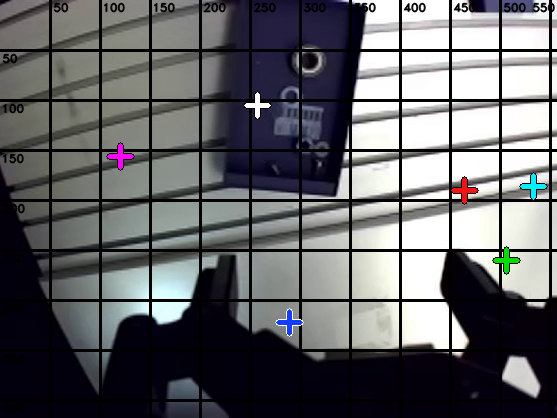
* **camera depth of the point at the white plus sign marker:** 0.45 m.
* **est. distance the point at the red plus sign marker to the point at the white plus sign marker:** 0.28 m.
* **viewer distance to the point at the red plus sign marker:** 0.51 m.
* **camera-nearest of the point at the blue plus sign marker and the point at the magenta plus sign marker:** The point at the magenta plus sign marker.
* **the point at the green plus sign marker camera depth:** 0.55 m.
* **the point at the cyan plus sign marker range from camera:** 0.52 m.
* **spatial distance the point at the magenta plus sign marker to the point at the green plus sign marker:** 0.54 m.
